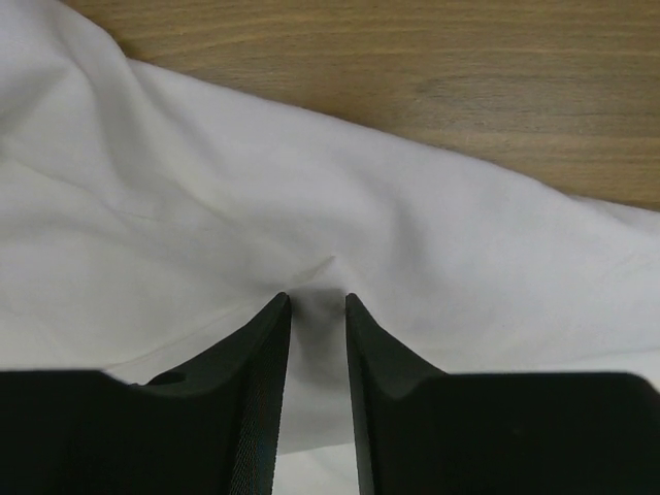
> Forward distance along the gripper's pointing direction, fingertips to the white cloth at pixel (168, 198)?
approx. 2.9 centimeters
> Would a move to the left bring the gripper in line with the white cloth at pixel (168, 198)? Answer yes or no.
yes
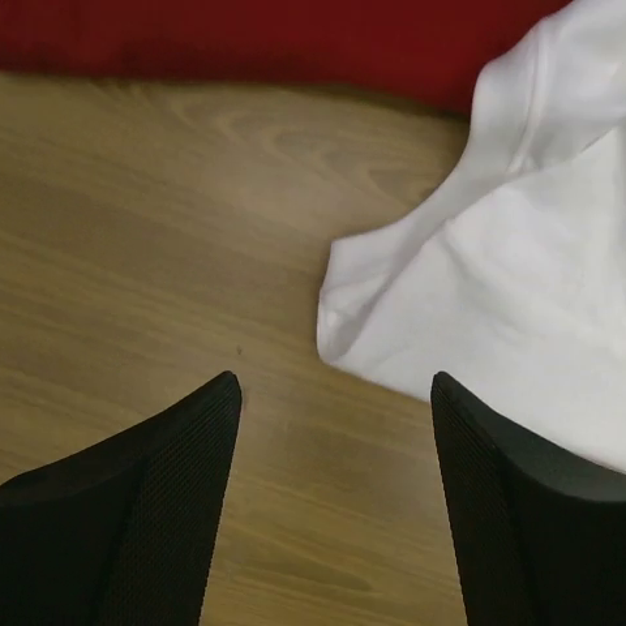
> Forward distance along the gripper's pointing direction, fingertips to the white garment at pixel (581, 273)?
approx. 9.5 centimeters
> Would a move to the left bring the gripper in line with the white garment at pixel (581, 273)? Answer yes or no.
no
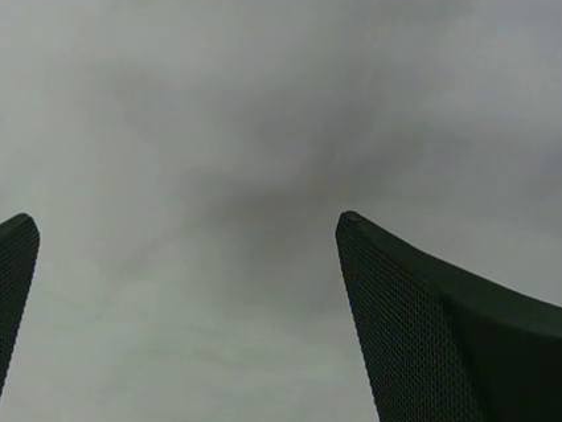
> Forward distance along the gripper's pointing direction, fingertips to the white garment at pixel (179, 48)?
approx. 8.5 centimeters
